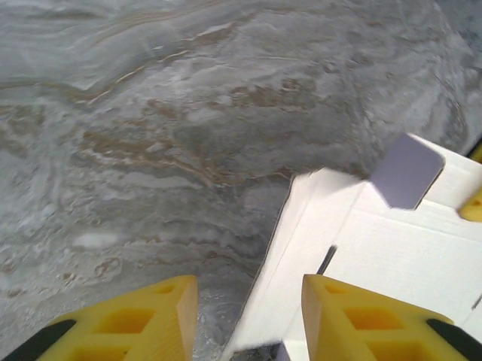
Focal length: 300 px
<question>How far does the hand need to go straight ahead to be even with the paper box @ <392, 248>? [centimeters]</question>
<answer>10.7 centimeters</answer>
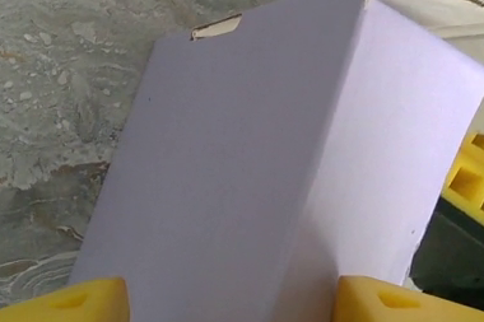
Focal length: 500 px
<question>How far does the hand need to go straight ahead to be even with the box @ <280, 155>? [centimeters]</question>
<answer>1.3 centimeters</answer>
